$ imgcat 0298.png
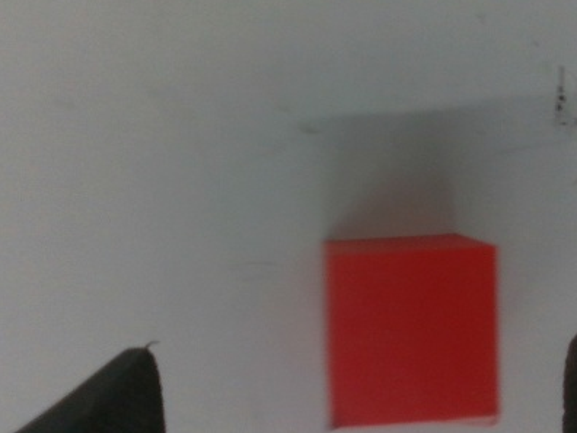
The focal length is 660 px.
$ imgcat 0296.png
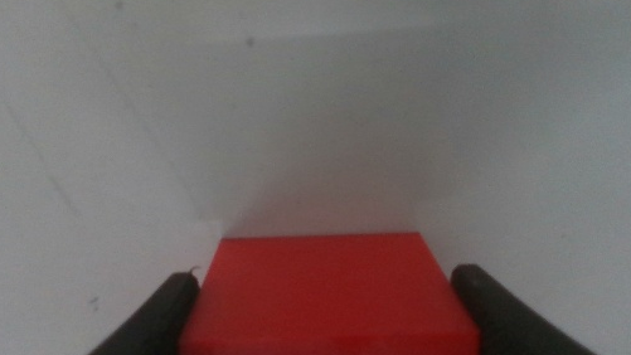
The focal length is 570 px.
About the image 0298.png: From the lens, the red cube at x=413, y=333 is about 6.9 inches away.
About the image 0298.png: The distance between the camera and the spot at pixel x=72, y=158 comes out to 9.1 inches.
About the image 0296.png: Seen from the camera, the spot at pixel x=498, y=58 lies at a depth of 5.4 inches.
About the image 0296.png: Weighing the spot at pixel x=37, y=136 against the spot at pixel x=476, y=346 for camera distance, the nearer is the spot at pixel x=476, y=346.
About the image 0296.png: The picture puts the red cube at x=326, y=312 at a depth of 4.0 inches.
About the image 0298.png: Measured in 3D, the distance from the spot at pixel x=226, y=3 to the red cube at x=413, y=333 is 5.1 inches.
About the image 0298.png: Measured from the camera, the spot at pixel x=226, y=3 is 9.0 inches away.
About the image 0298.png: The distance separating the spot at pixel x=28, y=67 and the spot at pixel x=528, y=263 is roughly 7.2 inches.
